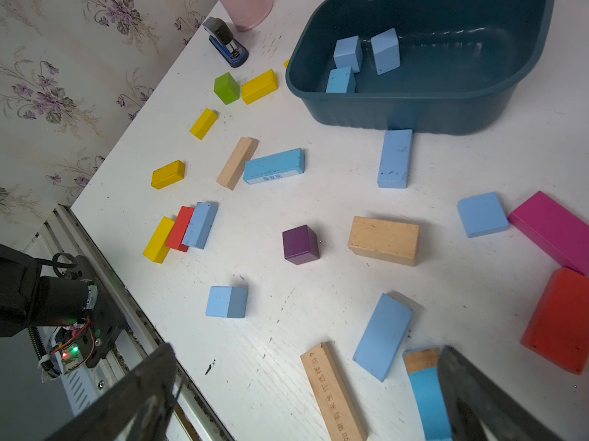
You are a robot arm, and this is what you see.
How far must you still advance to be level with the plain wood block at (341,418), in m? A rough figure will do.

I'd say 0.05 m.

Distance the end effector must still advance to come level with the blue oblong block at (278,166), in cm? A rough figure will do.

26 cm forward.

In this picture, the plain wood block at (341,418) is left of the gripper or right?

From what I can see, right.

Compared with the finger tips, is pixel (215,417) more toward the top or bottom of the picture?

Pixel (215,417) is nearer the bottom of the picture than the finger tips.

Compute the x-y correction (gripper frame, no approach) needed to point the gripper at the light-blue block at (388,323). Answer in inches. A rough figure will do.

The in-plane displacement from the gripper axis to the light-blue block at (388,323) amounts to 3 in right and 3 in down.

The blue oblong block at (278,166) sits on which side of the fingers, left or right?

I'm going with left.

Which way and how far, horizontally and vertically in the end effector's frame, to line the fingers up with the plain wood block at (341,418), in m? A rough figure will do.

The in-plane displacement from the gripper axis to the plain wood block at (341,418) amounts to 0.03 m right and 0.14 m down.

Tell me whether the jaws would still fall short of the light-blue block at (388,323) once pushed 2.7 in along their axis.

yes

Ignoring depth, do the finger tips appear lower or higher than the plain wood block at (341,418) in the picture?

The finger tips are higher in the picture.

